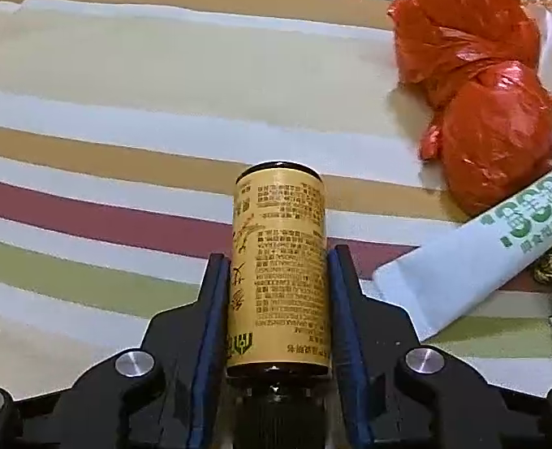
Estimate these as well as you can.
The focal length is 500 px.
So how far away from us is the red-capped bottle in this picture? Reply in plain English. No red-capped bottle in view, so I can't say.
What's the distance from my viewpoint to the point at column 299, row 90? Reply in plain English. Looking through the camera, the point at column 299, row 90 is about 168 mm away.
